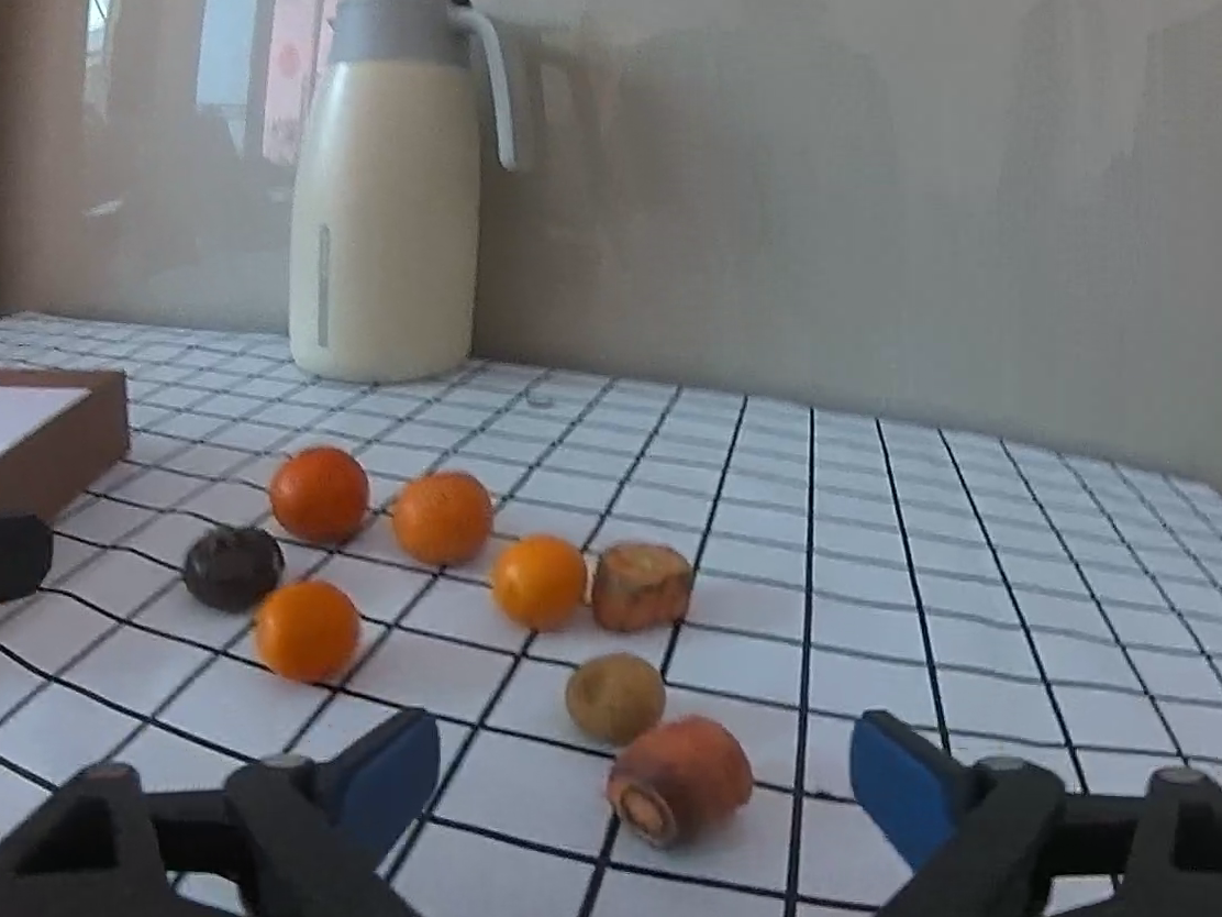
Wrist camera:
Carrying the orange @ 440,517 to the brown box @ 50,467 means a horizontal move to the left in the frame.
For the orange @ 440,517 to get to the dark wrinkly fruit @ 232,571, it must be dragged across the image to the left.
